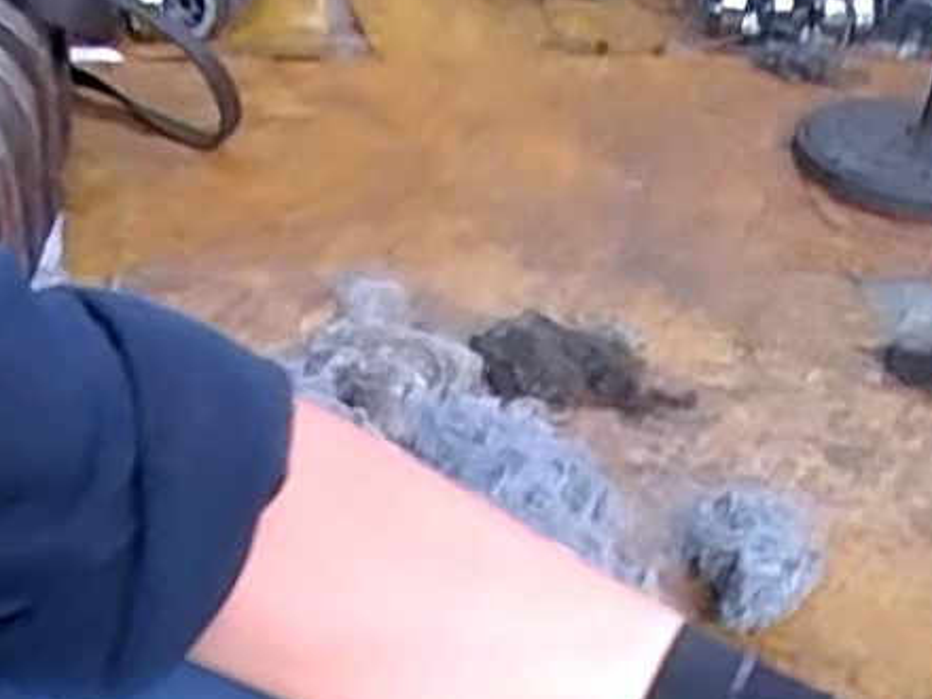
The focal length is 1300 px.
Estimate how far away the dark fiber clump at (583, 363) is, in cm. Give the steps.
Opposite edges: (469, 346), (694, 396)
Actual size ≈ 27.2 cm
Size in the image = √((694 - 469)² + (396 - 346)²) = 230 px
Distance = focal length · actual size / size in the image = 1300 · 27.2 / 230 = 153.7 cm
